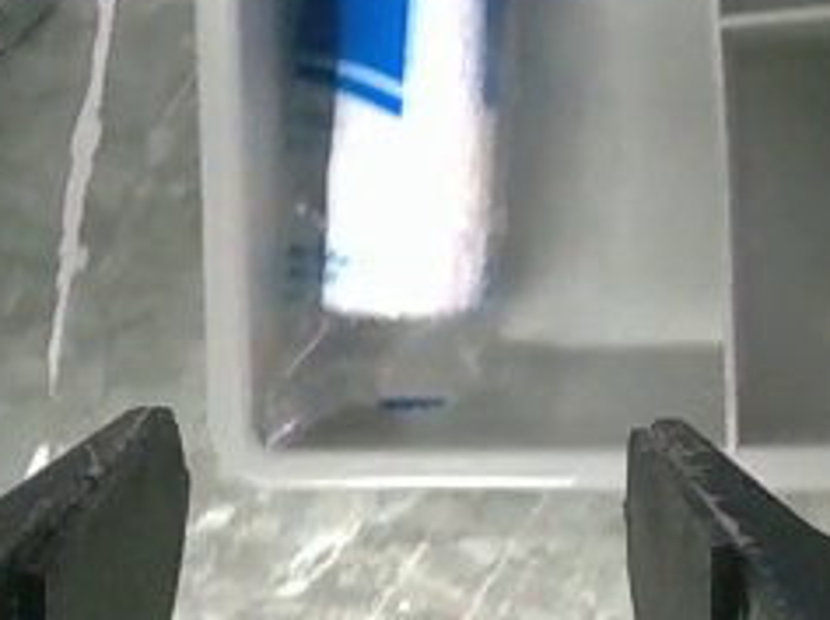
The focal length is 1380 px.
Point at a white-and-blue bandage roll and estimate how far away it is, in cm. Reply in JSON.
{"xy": [404, 36], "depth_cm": 23.0}
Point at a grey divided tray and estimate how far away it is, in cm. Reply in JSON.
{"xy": [730, 22], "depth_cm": 21.2}
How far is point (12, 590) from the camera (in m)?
0.10
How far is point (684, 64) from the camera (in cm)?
24.6
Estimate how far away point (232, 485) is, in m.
0.27
